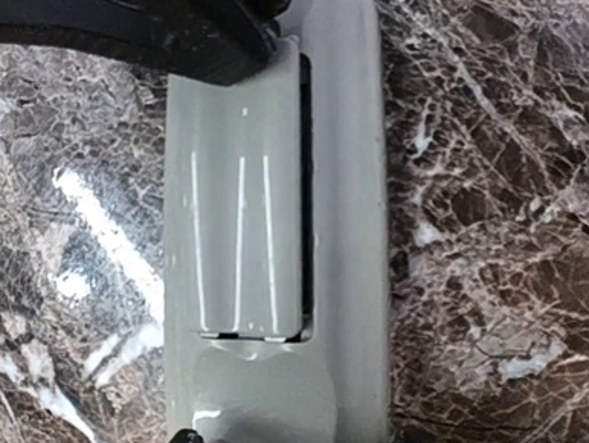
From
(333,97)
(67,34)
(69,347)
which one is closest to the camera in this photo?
(67,34)

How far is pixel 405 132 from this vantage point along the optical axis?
11.7 cm

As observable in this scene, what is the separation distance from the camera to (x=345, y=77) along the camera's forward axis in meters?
0.101

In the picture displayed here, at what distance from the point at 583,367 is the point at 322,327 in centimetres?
6.1

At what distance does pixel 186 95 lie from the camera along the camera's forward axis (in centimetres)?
10.7

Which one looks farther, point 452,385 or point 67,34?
point 452,385

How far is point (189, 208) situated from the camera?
0.327 ft

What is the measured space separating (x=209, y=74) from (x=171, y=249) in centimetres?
3.7

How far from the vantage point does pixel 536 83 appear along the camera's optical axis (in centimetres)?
11.0

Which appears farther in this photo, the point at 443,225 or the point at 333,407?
the point at 443,225

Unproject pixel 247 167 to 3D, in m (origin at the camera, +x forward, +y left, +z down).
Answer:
(0.093, 0.008, -0.010)

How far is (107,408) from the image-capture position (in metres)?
0.130

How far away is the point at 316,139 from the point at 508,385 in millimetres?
68

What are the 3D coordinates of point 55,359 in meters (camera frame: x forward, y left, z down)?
(0.135, 0.068, 0.040)

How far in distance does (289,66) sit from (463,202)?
0.160ft

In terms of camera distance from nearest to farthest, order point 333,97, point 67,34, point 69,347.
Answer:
point 67,34 < point 333,97 < point 69,347

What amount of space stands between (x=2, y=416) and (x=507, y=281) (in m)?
0.149

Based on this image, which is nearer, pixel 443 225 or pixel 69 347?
pixel 443 225

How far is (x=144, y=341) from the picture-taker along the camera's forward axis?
5.06 inches

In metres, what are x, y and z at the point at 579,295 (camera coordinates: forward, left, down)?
(0.104, -0.063, 0.017)

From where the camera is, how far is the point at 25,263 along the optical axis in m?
0.141

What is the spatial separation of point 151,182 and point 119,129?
19 millimetres

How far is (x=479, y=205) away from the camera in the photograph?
0.111 meters
